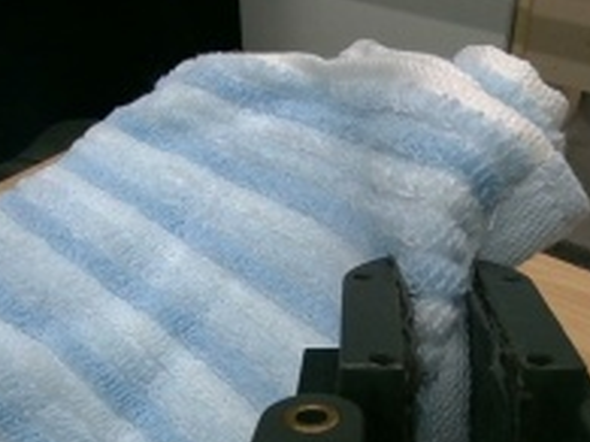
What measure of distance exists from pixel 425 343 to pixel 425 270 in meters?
0.015

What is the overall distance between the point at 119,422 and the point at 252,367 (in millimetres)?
25

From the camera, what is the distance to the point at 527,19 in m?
1.351

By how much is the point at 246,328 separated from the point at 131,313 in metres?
0.026

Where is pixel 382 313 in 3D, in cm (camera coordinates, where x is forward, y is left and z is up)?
(9.0, -1.2, -1.3)

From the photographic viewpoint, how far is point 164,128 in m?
0.176

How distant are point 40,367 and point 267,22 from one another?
166.2cm

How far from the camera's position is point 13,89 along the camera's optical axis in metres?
1.386

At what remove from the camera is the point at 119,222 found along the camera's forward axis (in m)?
0.160

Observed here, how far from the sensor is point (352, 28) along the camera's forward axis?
1.573 meters

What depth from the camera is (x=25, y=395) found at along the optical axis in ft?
0.406

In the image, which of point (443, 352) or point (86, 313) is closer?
point (443, 352)

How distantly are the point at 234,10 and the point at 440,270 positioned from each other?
1477mm

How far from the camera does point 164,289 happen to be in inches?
5.57

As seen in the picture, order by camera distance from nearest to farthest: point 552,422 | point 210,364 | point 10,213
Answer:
point 552,422
point 210,364
point 10,213

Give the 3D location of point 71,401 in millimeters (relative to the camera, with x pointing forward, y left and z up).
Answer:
(123, 40, -33)

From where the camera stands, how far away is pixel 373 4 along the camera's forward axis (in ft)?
4.959

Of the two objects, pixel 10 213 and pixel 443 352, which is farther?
pixel 10 213

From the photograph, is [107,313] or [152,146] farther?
[152,146]

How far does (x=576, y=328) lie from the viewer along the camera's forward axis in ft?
1.371

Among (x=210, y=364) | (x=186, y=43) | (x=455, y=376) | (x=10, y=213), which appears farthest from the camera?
(x=186, y=43)

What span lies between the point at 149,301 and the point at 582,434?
9.6 cm

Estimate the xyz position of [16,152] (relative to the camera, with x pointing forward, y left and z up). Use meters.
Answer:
(1.443, 0.565, 0.136)
